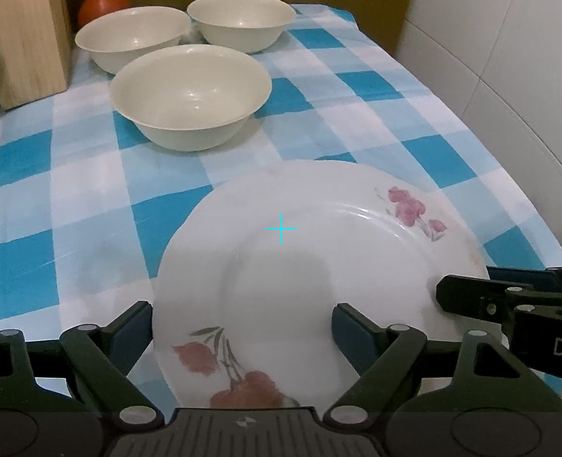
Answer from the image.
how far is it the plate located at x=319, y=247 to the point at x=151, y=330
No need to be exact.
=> Approx. 0.09 m.
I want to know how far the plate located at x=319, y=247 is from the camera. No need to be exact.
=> Approx. 0.18 m.
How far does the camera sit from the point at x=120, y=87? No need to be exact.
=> Approx. 0.22 m.
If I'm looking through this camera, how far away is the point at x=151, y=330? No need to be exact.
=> Approx. 0.13 m.
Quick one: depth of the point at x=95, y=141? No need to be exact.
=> Approx. 0.24 m.
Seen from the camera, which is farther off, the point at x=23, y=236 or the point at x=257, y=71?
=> The point at x=257, y=71.
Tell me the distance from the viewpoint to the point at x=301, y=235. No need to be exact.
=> Approx. 0.18 m.
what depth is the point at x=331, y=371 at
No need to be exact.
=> Approx. 0.15 m.
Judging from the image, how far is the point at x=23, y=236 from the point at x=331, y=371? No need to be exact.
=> Approx. 0.20 m.
